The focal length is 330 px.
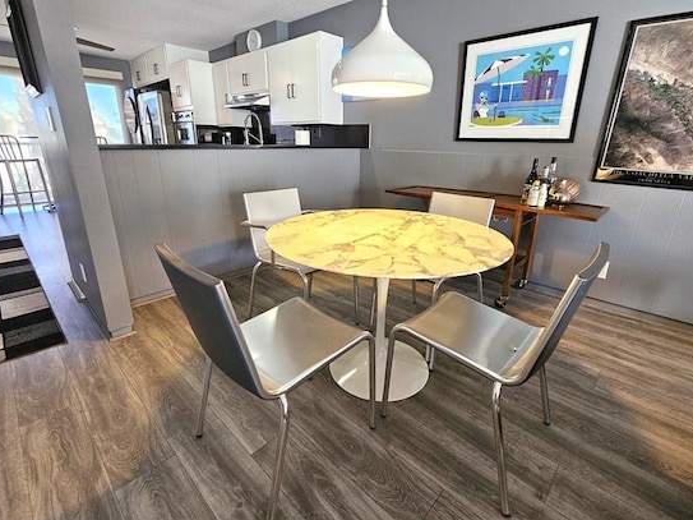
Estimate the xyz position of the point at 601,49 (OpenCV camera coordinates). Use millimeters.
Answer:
(1594, -1315, 1949)

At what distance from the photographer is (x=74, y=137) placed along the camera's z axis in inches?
64.7

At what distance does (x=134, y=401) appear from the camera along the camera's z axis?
1.54 metres

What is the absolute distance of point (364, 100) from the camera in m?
3.29

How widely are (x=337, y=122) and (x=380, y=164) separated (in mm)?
711

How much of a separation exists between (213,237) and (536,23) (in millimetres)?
2817

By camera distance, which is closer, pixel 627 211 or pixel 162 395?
pixel 162 395

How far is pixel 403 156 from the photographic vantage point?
3.11m

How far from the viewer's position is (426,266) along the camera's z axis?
44.4 inches

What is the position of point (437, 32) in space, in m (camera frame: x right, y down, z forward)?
(0.75, -1.87, 2.60)

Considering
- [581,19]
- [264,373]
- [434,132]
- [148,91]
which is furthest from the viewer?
[148,91]

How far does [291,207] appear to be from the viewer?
2.26m

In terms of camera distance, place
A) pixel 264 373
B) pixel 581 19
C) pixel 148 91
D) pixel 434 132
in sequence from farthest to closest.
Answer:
pixel 148 91 → pixel 434 132 → pixel 581 19 → pixel 264 373

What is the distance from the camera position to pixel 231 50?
171 inches

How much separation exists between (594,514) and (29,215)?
6759 mm

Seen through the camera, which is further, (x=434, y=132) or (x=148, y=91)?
(x=148, y=91)

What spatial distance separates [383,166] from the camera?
332 centimetres

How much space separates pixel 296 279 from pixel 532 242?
185 cm

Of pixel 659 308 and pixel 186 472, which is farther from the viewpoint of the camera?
pixel 659 308

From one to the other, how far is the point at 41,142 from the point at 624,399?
393 centimetres

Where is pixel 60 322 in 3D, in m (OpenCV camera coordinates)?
(-1.82, 0.39, 2.17)

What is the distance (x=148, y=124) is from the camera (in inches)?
194

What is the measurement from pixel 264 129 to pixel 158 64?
195cm
